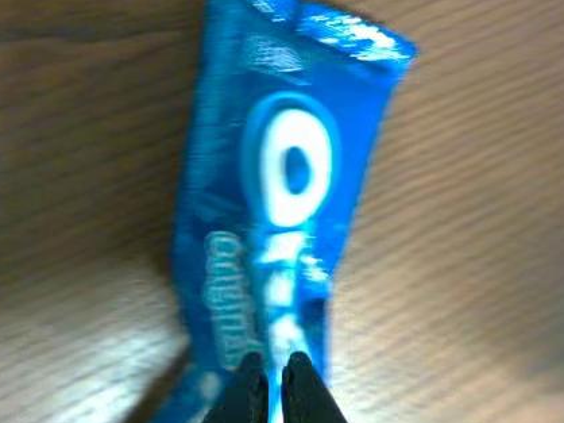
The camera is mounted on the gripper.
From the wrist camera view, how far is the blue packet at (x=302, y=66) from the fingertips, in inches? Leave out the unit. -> 2.9
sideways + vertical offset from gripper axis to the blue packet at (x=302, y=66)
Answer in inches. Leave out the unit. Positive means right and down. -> [0.3, -2.3]
